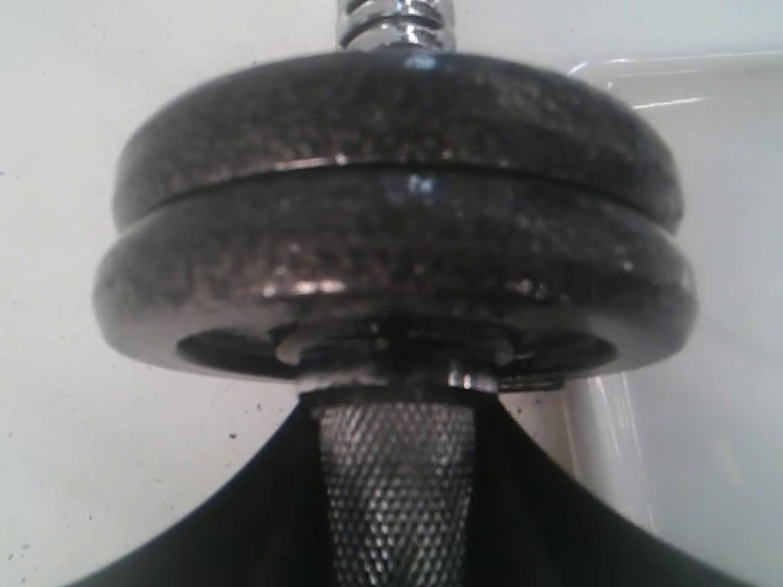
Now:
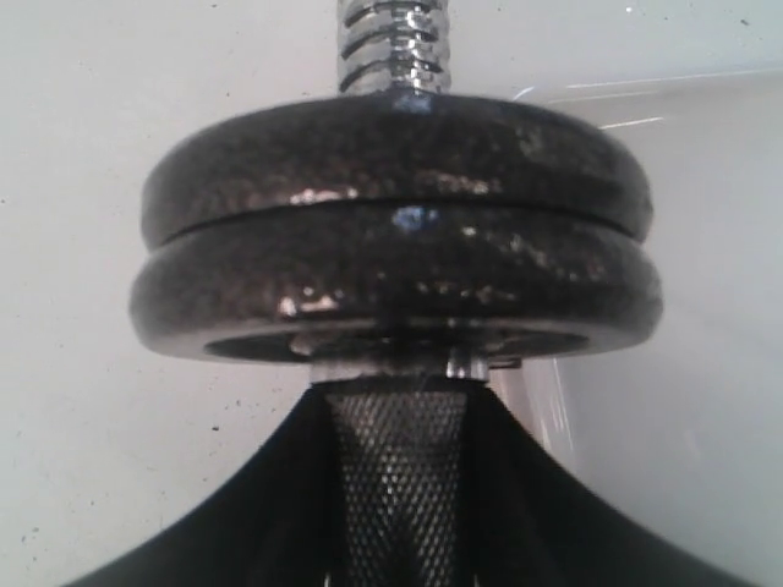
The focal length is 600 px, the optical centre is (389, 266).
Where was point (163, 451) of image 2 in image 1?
[171, 461]
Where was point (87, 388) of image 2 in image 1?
[87, 386]
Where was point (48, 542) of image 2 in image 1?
[39, 561]
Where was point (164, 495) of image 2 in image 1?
[171, 511]
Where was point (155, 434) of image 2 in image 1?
[163, 441]
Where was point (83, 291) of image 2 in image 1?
[86, 278]
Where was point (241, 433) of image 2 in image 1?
[259, 442]
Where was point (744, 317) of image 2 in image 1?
out of view
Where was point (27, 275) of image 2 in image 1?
[24, 259]
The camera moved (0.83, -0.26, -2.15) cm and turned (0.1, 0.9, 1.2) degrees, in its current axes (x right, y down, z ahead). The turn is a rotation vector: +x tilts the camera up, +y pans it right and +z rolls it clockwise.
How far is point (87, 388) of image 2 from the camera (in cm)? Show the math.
In image 1: (87, 386)
Lens distortion: small
Without the rotation = (87, 386) rotated by (-0.1, -0.9, -1.2) degrees = (78, 395)
Shift in x = 78 - 87 = -9 px, too small to triangulate
Depth ~ 18.1 cm
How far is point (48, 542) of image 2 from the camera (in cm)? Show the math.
In image 1: (39, 561)
Lens distortion: small
Without the rotation = (39, 561) rotated by (-0.1, -0.9, -1.2) degrees = (32, 572)
Shift in y = 572 - 542 = 30 px
Pixels from centre = 572 - 266 = 306 px
Depth = (focal length * move down - pixels from centre * move ahead) / shift = (600 * (-0.26) - 306 * (-2.15)) / 30 = (-156 - (-657.9)) / 30 = 501.9 / 30 = 16.7 cm
